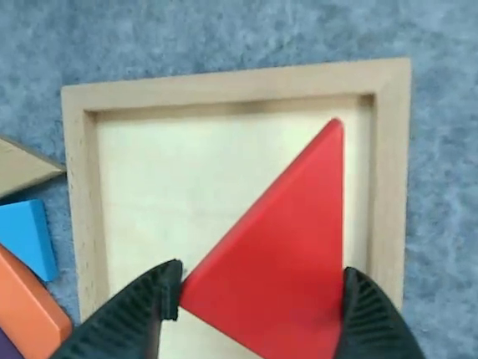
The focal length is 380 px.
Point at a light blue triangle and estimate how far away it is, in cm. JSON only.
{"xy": [18, 229], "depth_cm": 16.0}
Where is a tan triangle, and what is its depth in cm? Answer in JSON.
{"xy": [10, 168], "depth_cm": 15.7}
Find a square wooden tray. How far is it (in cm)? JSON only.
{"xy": [236, 79], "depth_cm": 12.7}
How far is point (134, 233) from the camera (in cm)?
15.2
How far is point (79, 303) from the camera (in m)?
0.16
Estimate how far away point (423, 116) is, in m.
0.12
